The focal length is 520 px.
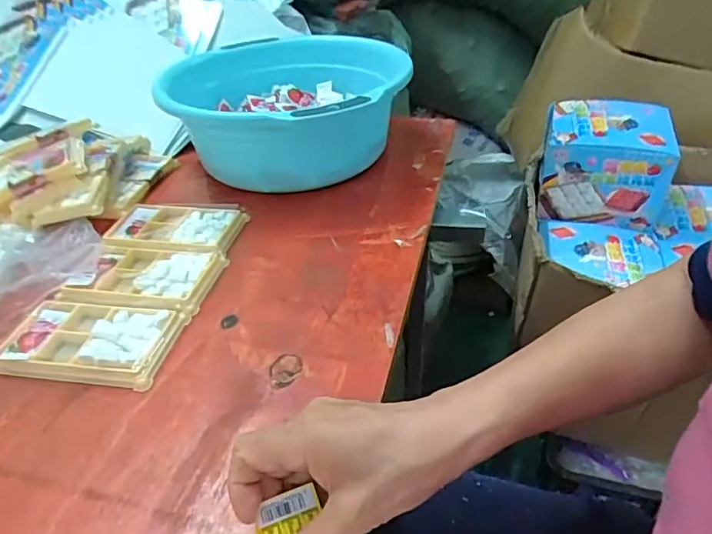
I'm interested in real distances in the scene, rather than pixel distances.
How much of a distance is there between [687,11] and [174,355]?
941 millimetres

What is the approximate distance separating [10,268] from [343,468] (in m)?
0.38

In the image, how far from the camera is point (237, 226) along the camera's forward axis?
21.53 inches

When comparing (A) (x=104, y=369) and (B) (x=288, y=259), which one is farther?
(B) (x=288, y=259)

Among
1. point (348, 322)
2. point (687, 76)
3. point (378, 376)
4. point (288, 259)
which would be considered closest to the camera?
point (378, 376)

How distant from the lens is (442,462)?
265mm

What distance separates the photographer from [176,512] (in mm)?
312

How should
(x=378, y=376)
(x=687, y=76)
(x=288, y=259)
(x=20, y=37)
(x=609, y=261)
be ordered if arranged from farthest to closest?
(x=687, y=76)
(x=20, y=37)
(x=609, y=261)
(x=288, y=259)
(x=378, y=376)

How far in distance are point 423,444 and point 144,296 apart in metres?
0.30

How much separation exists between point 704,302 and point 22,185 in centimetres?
60.7

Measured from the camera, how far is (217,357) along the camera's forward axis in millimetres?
413

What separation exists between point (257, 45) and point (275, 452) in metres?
0.59

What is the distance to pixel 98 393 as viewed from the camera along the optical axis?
38.5 centimetres

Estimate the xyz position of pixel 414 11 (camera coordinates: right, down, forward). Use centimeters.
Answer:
(12.9, -55.7, 114.6)

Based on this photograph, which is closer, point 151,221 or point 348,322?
point 348,322

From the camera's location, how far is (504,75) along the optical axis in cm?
128.9

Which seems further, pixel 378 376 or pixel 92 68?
pixel 92 68

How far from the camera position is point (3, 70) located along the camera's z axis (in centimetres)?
76.8

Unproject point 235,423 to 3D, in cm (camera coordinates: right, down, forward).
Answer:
(-8.3, 10.8, 36.3)

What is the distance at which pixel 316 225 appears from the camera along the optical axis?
0.55 metres

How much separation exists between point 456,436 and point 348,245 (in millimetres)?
276

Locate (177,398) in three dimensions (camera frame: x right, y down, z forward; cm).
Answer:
(-12.9, 9.5, 38.0)

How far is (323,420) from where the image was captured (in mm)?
273
